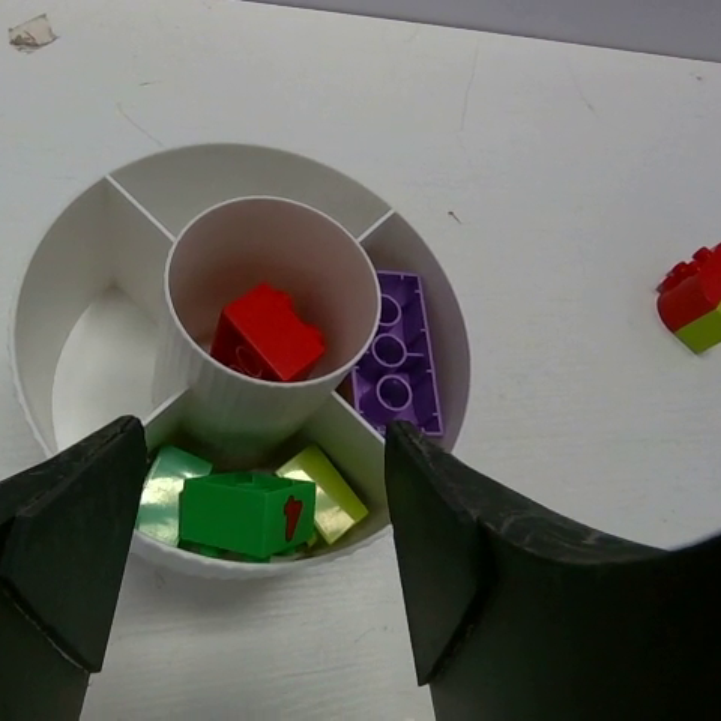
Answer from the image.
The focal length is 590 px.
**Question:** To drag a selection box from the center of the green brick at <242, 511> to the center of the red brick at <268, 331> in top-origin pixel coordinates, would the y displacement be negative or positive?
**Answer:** Negative

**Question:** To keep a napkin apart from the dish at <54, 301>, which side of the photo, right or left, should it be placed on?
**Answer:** Right

